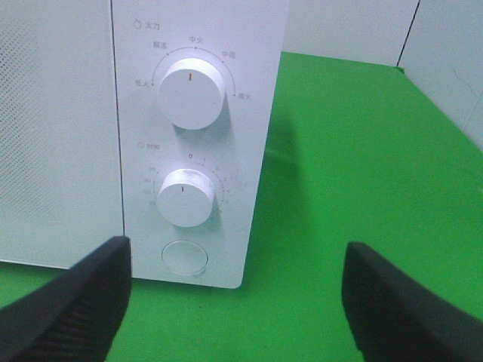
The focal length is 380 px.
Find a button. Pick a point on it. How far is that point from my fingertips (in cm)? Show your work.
Where the fingertips would meet: at (242, 265), depth ~ 12.0 cm
Button: at (184, 256), depth ~ 28.5 cm
Forward = object depth - fingertip depth = 28.5 - 12.0 = 16.5 cm
Right of the fingertips ~ -4.4 cm
Down from the fingertips ~ 3.6 cm
Total distance = sqrt(forward**2 + right**2 + down**2) = sqrt(16.5**2 + (-4.4)**2 + 3.6**2) = 17.5 cm
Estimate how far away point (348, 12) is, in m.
0.896
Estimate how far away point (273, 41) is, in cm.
20.8
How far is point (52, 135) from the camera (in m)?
0.239
